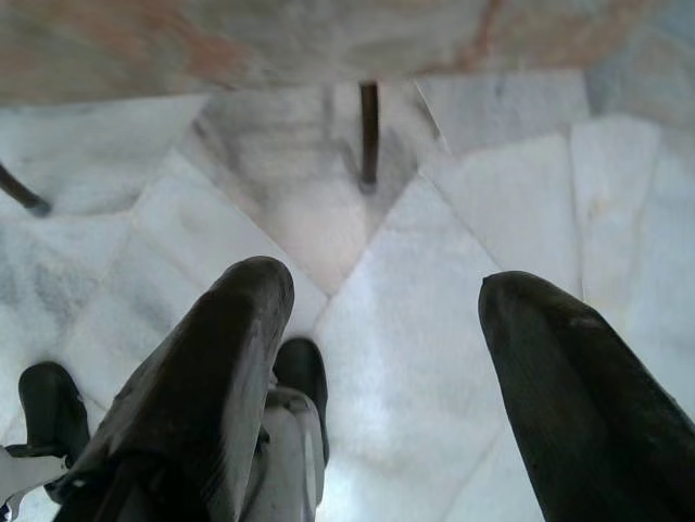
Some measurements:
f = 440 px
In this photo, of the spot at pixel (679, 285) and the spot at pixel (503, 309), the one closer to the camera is the spot at pixel (503, 309).
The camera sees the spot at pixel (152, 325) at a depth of 24.8 in.
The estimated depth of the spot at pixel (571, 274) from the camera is 26.1 in.
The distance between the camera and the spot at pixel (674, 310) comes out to 26.7 in.
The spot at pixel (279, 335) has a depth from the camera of 3.7 in.
